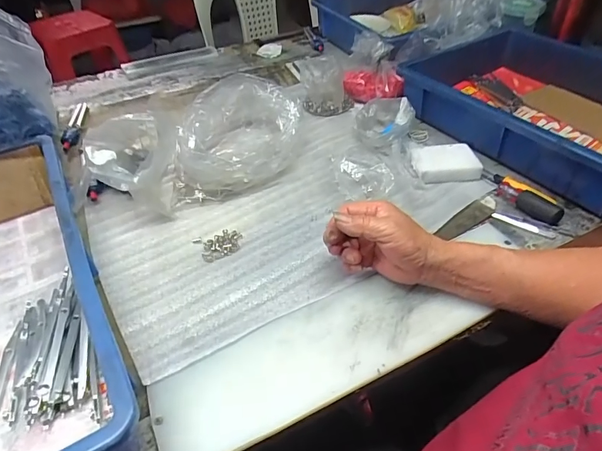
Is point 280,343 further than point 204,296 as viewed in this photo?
No

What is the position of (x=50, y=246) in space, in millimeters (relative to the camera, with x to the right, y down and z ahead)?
(-295, 25, 486)

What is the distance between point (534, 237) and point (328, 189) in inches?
9.92

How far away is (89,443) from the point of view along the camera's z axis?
257 millimetres

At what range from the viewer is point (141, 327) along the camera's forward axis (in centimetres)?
40.2

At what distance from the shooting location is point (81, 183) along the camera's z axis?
0.531m

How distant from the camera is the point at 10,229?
0.515m

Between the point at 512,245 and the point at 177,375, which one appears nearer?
the point at 177,375

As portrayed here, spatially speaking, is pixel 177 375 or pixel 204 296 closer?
pixel 177 375

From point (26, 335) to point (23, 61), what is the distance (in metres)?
0.313

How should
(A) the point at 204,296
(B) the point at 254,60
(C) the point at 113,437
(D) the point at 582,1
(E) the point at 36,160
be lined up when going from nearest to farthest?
(C) the point at 113,437, (A) the point at 204,296, (E) the point at 36,160, (D) the point at 582,1, (B) the point at 254,60

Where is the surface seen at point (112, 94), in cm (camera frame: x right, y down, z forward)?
(-35.4, -24.7, 77.5)

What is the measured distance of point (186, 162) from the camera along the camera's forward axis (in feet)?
1.719

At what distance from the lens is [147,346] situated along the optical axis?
0.387 metres

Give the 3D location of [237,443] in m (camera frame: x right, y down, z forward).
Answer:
(-0.049, 0.169, 0.320)

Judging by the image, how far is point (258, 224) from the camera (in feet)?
1.661

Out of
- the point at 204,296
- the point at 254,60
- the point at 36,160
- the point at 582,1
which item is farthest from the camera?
the point at 254,60

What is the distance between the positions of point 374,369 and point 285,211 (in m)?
0.232

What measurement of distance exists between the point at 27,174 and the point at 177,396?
1.208 feet

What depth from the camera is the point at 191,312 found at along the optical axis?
41.3 cm

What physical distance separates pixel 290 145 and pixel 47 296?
1.114 ft

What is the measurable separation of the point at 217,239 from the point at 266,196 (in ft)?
0.315

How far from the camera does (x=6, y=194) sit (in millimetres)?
518
